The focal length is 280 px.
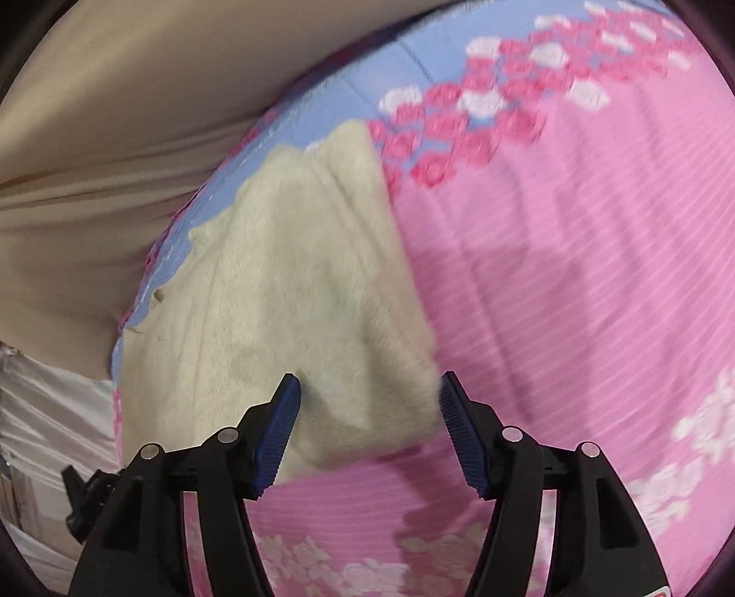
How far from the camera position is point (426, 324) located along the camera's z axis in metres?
0.128

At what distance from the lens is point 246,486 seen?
0.201 ft

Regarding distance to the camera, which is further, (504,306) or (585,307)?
(504,306)

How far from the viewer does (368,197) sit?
15.1cm

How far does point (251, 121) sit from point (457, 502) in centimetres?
47.4

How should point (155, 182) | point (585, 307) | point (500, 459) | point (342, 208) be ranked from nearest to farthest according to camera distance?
1. point (500, 459)
2. point (585, 307)
3. point (342, 208)
4. point (155, 182)

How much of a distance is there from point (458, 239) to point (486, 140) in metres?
0.067

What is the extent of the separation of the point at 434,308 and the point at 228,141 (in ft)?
1.329

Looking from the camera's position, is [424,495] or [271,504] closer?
[424,495]

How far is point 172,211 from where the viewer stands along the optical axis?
0.423 m

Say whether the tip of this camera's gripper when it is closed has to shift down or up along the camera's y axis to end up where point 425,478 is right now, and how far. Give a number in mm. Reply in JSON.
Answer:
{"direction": "down", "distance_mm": 44}

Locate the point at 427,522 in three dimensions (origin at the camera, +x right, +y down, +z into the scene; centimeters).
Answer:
(3.2, 10.4, 10.5)

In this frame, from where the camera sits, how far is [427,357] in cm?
11.9

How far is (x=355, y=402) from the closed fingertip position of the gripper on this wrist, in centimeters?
1.0

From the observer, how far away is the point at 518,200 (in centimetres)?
11.7

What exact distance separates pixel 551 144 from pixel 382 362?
0.478ft

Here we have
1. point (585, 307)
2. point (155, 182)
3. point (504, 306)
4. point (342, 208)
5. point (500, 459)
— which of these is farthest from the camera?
point (155, 182)

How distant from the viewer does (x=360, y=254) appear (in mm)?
136

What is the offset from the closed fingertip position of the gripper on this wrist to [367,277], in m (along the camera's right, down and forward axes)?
(0.002, -0.050, 0.001)

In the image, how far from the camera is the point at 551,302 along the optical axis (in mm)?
102

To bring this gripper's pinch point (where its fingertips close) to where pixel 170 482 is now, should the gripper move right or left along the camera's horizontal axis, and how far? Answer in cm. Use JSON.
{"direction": "left", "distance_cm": 5.7}

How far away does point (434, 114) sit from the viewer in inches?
6.04

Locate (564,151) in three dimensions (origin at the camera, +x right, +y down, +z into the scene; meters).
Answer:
(0.107, -0.082, 0.103)

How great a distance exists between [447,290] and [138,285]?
2.282 feet

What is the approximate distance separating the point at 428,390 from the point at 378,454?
0.043 metres

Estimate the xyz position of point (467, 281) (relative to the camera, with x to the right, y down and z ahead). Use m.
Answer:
(0.050, -0.012, 0.127)

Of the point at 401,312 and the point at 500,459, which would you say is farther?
the point at 401,312
